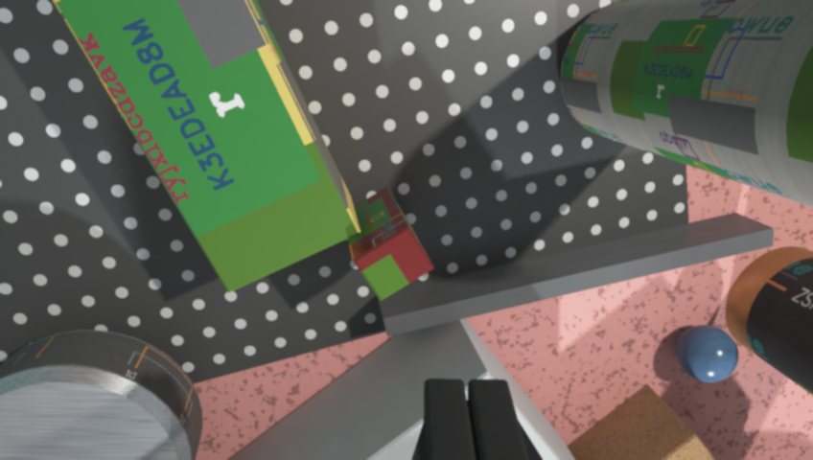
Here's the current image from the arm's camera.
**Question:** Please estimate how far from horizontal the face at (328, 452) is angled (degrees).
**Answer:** 90

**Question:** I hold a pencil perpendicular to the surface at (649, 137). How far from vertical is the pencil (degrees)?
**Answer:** 90

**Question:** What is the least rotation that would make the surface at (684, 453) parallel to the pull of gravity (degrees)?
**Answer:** 90

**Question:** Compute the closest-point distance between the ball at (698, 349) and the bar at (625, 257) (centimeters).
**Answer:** 4

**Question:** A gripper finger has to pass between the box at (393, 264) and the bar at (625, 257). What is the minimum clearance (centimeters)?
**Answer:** 2

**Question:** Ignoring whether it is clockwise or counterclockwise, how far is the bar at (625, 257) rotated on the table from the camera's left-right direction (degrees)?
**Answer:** 10

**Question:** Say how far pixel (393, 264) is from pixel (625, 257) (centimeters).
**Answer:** 11

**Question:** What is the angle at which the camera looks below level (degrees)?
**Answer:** 70

